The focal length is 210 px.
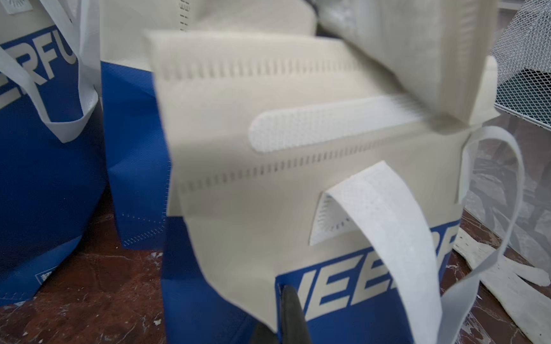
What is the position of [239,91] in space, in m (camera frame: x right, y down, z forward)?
(-0.008, -0.017, 0.050)

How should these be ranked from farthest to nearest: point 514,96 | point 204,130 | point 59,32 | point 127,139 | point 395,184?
point 514,96 > point 59,32 > point 127,139 > point 395,184 > point 204,130

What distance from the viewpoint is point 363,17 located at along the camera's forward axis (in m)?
0.05

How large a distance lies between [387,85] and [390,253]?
4.9 cm

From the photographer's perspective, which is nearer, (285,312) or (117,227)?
(285,312)

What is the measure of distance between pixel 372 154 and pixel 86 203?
27.4 cm

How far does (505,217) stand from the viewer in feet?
1.62

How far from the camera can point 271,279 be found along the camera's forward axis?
0.262ft

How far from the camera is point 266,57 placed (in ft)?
0.16

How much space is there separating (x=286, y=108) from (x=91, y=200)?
265 mm

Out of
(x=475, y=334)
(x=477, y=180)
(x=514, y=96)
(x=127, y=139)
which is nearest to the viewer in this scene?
(x=127, y=139)

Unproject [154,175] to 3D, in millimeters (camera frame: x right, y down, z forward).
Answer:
(-113, 4, 205)

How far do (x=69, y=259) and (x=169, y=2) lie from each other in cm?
26.3

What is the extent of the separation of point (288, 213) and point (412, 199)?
45mm

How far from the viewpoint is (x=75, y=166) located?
0.21 metres

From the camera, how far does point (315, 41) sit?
0.05m

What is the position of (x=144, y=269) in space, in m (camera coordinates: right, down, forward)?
(-0.148, 0.104, 0.245)

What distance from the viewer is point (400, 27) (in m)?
0.05

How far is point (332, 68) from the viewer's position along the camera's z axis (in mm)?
56

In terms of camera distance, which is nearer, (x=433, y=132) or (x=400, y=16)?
(x=400, y=16)

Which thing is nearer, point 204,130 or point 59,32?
point 204,130

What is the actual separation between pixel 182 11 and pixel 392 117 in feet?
0.57

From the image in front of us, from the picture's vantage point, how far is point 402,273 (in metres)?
0.07
